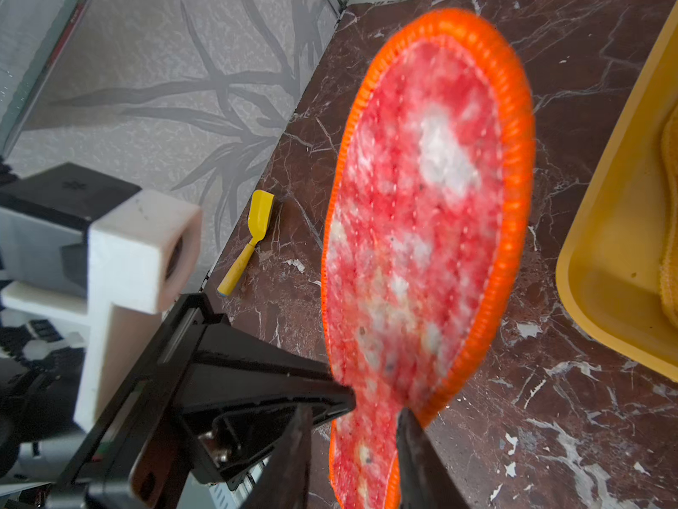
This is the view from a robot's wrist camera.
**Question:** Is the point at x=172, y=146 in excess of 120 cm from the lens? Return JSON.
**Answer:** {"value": false}

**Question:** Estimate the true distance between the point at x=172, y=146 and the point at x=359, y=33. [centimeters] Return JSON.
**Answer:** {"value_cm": 41.5}

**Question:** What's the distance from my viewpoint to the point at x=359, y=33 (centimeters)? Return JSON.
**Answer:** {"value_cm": 54.8}

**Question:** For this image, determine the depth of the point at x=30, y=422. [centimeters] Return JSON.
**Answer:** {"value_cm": 13.3}

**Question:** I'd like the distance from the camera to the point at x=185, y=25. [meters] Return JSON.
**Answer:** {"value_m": 0.509}

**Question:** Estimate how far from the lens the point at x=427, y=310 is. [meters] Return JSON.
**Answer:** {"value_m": 0.093}

